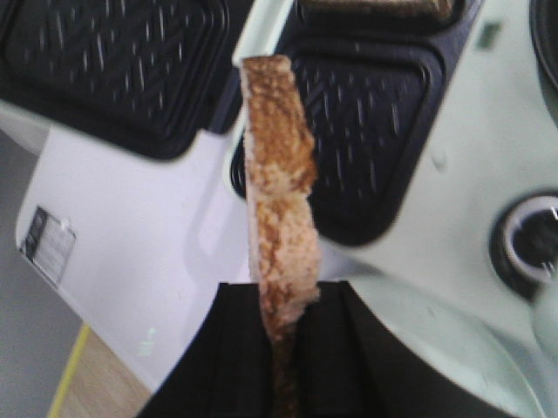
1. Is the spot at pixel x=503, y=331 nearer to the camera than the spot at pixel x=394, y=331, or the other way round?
The spot at pixel x=503, y=331, by the look of it.
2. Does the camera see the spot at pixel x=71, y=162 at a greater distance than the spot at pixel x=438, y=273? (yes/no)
yes
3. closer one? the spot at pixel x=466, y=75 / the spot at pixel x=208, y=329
The spot at pixel x=208, y=329, I think.
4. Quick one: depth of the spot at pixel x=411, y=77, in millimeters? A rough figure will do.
The spot at pixel x=411, y=77 sits about 252 mm away.
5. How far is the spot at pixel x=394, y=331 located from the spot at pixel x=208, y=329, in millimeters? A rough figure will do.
Somewhere around 216 mm.
